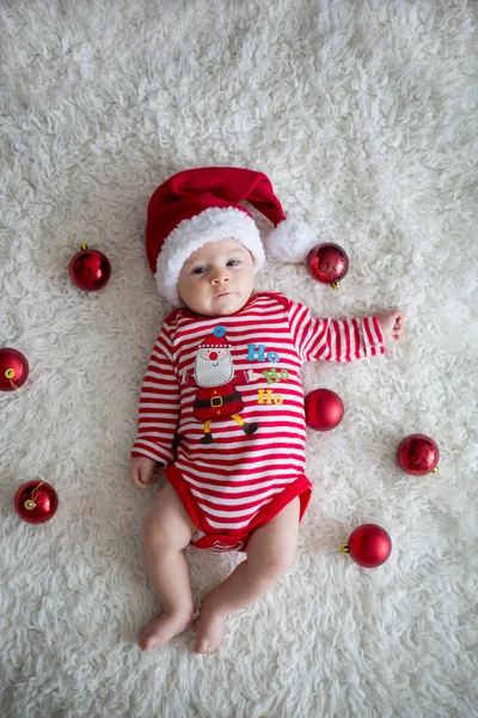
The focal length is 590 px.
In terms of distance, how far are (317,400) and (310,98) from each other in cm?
69

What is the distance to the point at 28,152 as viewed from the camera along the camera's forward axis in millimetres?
1339

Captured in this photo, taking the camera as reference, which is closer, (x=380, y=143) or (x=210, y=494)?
(x=210, y=494)

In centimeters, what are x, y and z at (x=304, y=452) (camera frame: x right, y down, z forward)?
(13, 19, 122)

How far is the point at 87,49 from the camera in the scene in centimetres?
135

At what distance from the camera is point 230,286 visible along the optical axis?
1.19 meters

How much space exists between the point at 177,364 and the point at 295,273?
0.34 m

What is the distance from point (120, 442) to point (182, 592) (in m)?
0.34

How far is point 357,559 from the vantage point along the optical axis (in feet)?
3.97

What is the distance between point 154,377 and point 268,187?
0.48 metres

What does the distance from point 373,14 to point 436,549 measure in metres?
1.21

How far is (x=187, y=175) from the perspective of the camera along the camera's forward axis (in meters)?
1.22

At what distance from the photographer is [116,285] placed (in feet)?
4.36

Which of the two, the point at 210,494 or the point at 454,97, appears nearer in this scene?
the point at 210,494

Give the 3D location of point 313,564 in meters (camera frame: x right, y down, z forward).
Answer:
(0.16, 0.44, 1.26)

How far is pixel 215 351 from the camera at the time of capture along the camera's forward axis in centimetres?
121

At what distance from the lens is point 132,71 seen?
1351mm

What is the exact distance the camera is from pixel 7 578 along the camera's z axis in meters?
1.25

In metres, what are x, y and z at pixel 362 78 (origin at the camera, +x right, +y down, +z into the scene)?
(0.28, -0.64, 1.35)

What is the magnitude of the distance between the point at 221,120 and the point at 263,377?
61 centimetres
